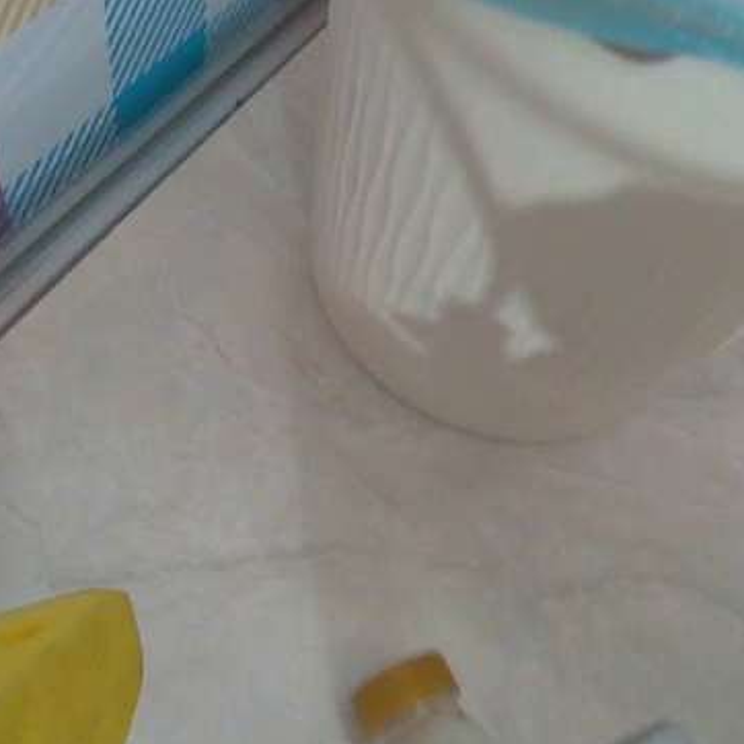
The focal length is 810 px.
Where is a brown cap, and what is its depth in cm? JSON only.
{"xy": [420, 679], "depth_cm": 30.3}
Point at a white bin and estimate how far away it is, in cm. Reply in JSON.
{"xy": [553, 216], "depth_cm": 24.3}
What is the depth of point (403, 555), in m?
0.366
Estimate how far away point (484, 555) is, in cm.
37.6
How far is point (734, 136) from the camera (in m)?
0.192
